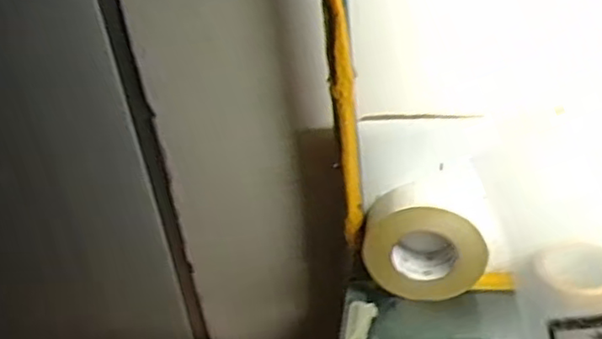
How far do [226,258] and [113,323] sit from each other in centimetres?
21.5

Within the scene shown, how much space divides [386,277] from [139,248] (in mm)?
492

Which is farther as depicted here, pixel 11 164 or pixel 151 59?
pixel 11 164

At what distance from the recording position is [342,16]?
25.47 inches

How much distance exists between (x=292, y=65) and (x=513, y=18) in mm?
332

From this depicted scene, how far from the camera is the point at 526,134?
912mm

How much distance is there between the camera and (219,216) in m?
0.962

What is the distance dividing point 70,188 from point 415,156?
1.744 feet

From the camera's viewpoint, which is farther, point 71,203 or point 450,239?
point 71,203

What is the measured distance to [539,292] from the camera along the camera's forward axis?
732mm

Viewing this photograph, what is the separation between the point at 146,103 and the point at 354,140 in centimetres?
29.1

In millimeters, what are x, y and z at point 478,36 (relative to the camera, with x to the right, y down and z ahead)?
(251, -188, 895)

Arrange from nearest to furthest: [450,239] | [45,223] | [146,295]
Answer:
[450,239], [45,223], [146,295]

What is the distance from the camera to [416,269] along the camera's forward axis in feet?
2.640

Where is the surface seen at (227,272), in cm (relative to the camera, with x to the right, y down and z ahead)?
(-11.7, 16.7, 103.6)

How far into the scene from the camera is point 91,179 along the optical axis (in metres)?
1.043

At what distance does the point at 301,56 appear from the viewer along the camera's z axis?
2.530 ft

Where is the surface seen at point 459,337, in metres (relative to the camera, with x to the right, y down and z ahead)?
(0.230, 0.244, 0.917)

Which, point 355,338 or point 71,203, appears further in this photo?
point 71,203

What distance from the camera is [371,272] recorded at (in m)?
0.785

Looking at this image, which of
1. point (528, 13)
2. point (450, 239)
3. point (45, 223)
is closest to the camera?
point (450, 239)

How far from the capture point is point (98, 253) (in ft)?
3.424

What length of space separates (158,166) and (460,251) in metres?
0.431
